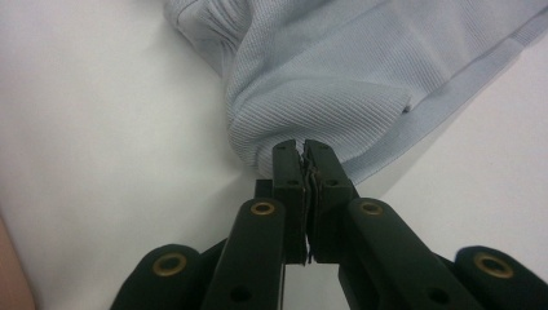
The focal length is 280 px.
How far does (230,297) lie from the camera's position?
47 mm

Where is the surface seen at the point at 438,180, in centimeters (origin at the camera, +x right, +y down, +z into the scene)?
(8.2, 1.2, 14.0)

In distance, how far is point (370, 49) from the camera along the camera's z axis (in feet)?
0.530

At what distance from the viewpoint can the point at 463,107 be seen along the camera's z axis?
0.519ft

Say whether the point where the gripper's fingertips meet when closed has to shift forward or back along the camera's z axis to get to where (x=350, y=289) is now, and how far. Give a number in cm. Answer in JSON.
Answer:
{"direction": "back", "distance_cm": 4.3}

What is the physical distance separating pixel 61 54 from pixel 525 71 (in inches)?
11.07

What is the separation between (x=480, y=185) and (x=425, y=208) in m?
0.033

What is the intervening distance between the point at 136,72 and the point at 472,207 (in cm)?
19.2

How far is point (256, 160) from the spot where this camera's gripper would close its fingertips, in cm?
2.0

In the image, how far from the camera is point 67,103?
0.152m

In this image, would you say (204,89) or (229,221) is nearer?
(229,221)

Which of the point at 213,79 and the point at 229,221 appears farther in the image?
the point at 213,79

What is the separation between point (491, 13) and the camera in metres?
0.183

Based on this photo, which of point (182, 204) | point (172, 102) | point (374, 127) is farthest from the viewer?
point (172, 102)

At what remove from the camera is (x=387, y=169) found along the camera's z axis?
0.137m

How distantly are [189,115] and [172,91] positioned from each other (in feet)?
0.065

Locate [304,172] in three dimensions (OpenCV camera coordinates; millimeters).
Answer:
(10, 6, 94)

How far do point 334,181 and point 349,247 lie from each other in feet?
0.061

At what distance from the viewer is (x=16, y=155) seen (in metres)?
0.138

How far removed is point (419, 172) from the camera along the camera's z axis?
0.141 m

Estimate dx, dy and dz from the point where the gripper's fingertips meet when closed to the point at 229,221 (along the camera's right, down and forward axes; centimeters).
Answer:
(-3.0, 2.3, 1.4)

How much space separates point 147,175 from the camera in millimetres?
136

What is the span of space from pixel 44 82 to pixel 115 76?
39 millimetres

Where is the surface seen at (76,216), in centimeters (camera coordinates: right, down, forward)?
(-9.0, 2.8, 12.7)

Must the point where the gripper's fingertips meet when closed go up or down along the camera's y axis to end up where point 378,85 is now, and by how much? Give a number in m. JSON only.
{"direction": "up", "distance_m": 0.036}

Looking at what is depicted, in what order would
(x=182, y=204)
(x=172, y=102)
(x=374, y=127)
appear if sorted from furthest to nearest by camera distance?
(x=172, y=102), (x=182, y=204), (x=374, y=127)
